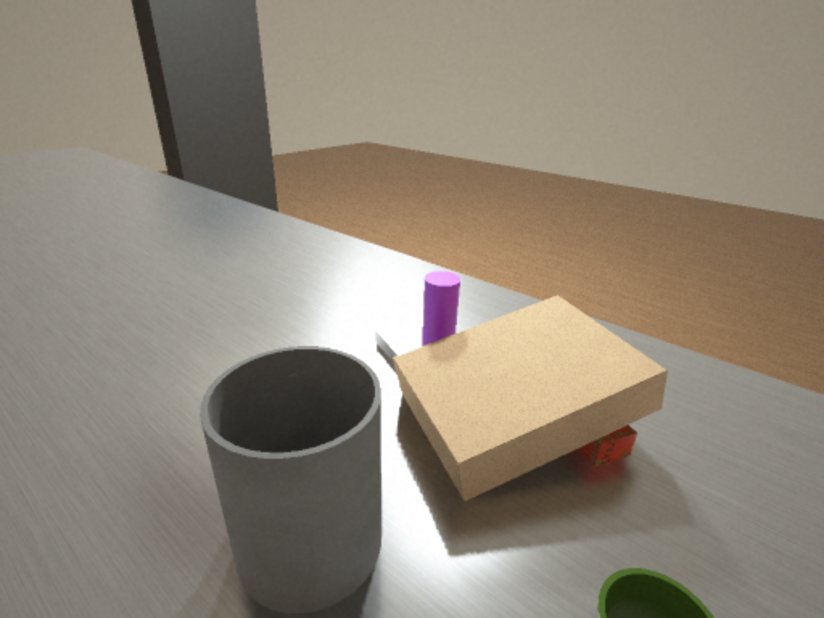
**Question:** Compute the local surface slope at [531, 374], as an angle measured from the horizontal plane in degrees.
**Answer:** Roughly 12°.

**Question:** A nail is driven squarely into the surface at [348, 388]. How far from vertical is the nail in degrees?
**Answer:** Roughly 90°.

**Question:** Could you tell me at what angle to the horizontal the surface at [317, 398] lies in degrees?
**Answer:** Roughly 90°.

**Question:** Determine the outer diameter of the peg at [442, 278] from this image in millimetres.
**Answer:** Roughly 31 millimetres.

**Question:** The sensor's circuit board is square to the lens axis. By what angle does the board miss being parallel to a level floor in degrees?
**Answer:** Roughly 62°.

